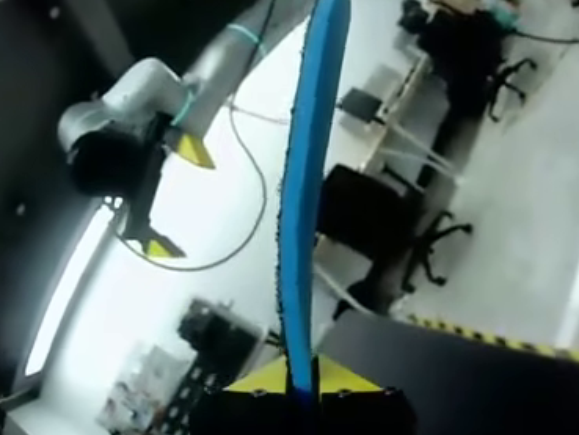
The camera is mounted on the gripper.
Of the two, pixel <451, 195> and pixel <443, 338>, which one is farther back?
pixel <451, 195>
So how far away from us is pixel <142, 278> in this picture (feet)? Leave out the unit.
9.7
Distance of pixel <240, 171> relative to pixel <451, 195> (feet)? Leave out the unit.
6.3
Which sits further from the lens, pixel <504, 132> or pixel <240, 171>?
pixel <240, 171>
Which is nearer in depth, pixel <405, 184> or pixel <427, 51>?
pixel <405, 184>
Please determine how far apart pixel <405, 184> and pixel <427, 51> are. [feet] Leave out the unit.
4.7
